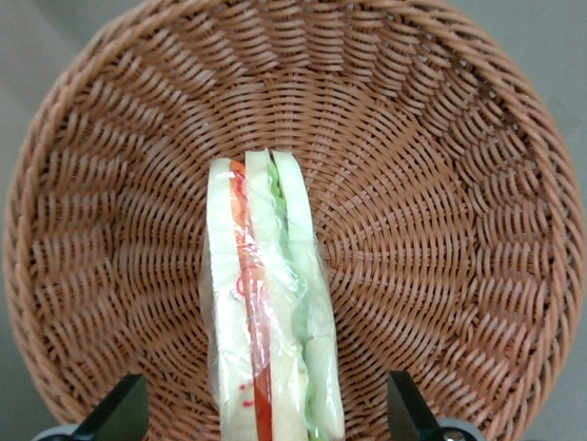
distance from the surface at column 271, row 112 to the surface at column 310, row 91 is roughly 26 mm
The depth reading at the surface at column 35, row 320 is 211 mm.
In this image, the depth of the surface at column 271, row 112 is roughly 239 mm.
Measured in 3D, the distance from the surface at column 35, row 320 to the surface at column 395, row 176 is 211 mm.
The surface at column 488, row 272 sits 236 mm from the camera.
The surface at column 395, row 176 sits 240 mm from the camera.
